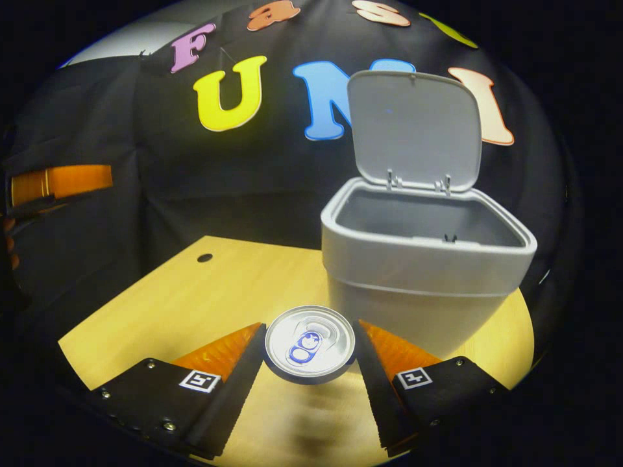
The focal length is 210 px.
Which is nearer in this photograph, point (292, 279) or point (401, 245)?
point (401, 245)

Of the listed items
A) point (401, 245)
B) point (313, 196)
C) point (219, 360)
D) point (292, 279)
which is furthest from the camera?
point (313, 196)

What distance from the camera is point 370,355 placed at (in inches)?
3.72

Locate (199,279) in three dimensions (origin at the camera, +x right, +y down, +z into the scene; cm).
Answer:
(-29.3, 13.4, 47.4)

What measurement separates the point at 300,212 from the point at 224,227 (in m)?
0.29

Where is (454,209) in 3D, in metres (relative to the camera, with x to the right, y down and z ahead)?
(0.223, -0.043, 0.267)

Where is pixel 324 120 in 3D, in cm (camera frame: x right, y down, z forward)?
(3.4, -33.5, 47.0)

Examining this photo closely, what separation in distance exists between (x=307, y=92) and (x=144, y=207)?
795mm

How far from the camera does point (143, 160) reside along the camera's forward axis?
0.58 m

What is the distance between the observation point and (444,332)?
14.8cm

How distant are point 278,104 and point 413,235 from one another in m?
0.51

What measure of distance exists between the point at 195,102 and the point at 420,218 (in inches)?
29.29

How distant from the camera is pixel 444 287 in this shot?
0.386 ft

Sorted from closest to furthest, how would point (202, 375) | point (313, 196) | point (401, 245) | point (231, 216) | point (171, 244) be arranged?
point (202, 375) → point (401, 245) → point (313, 196) → point (231, 216) → point (171, 244)

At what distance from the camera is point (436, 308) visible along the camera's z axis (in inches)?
5.21

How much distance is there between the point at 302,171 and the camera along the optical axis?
55.4cm

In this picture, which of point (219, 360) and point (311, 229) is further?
point (311, 229)

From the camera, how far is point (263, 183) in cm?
59.5

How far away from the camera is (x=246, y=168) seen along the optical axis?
0.58 m

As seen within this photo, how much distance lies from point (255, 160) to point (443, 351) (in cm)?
65.1

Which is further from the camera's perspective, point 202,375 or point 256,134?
point 256,134

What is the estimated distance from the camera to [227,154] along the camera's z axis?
567 millimetres

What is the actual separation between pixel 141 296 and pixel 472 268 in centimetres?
64.7
